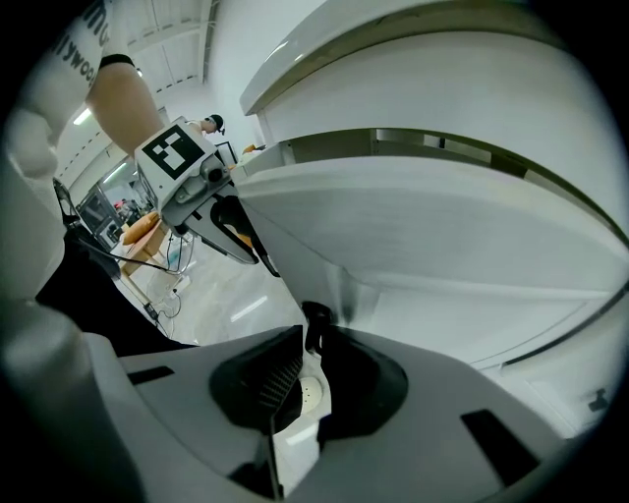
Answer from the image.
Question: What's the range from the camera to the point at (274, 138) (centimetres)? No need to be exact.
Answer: 30 cm

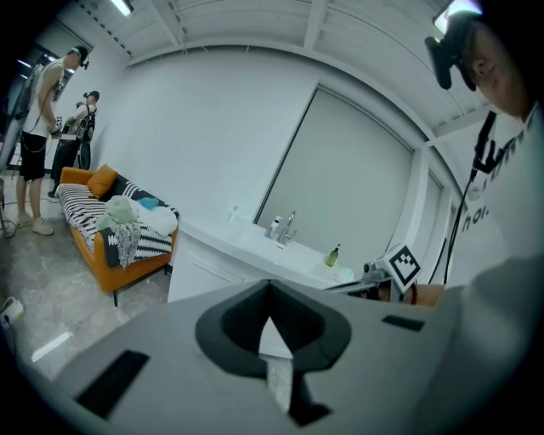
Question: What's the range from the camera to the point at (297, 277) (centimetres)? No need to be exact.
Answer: 50 cm

